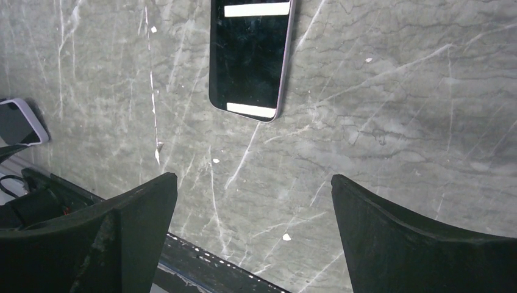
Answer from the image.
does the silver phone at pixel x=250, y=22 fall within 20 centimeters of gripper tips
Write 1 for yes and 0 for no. 1
